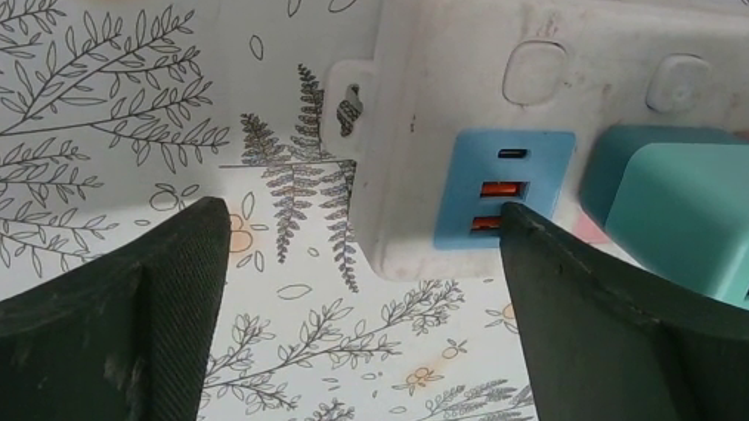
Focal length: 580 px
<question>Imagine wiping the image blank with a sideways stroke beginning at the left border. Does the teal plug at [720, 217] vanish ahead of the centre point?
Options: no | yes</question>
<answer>no</answer>
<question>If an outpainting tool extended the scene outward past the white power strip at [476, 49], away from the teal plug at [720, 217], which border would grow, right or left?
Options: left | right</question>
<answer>left</answer>
